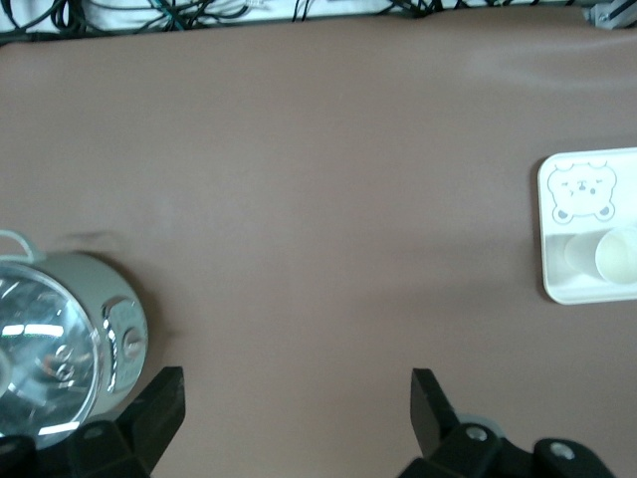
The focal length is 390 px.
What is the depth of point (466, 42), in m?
0.57
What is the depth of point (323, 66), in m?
0.57
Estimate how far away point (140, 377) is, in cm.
58.8
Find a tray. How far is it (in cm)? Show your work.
Location: (546, 229)
Opposite edges: (587, 151), (587, 303)
Size in the image = 303 - 151 = 152 px
Actual size ≈ 22.4 cm
Depth = focal length × actual size / size in the image = 390 × 22.4 / 152 = 57.5 cm
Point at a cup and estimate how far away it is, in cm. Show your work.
Location: (619, 255)
Opposite edges: (600, 231), (600, 277)
Size in the image = 277 - 231 = 46 px
Actual size ≈ 5.9 cm
Depth = focal length × actual size / size in the image = 390 × 5.9 / 46 = 50.0 cm
